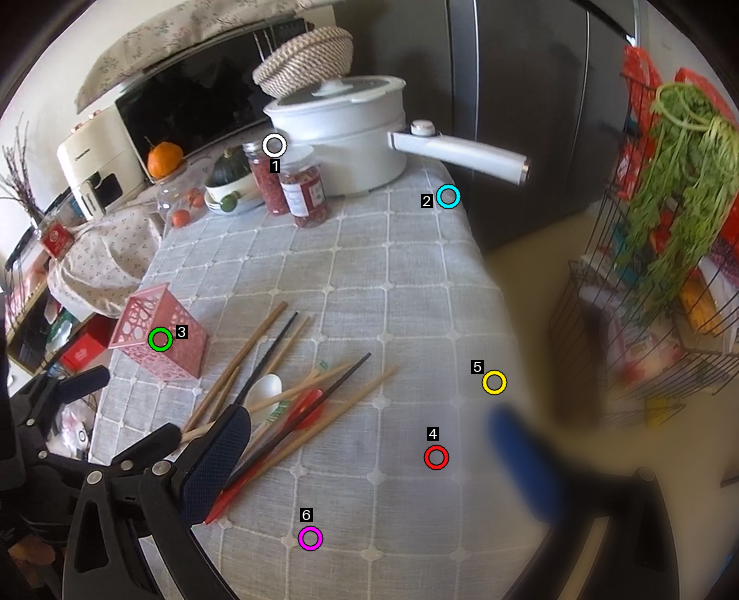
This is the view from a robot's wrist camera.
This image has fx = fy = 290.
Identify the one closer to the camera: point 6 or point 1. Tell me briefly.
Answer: Should be point 6.
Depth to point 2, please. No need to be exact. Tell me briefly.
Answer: Estimated at 41 cm.
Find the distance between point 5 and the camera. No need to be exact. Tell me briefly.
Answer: It's about 25 cm away.
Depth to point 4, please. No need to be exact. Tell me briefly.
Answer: 22 cm, roughly.
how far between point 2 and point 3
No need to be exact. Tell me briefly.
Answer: Approximately 44 cm.
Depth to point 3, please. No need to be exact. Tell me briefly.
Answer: The depth is 23 cm.
